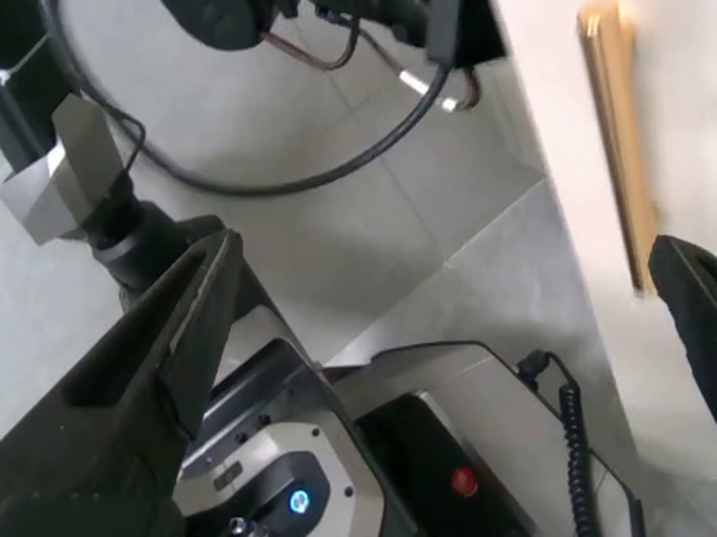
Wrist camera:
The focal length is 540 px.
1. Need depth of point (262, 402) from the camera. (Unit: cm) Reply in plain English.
Roughly 50 cm from the viewpoint.
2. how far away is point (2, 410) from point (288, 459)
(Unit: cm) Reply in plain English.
Somewhere around 55 cm.
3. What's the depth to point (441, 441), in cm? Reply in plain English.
Maybe 67 cm.
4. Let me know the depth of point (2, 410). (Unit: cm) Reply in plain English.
Maybe 83 cm.
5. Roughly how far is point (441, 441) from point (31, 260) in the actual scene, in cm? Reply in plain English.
About 57 cm apart.
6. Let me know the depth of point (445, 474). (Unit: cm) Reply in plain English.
About 65 cm from the camera.
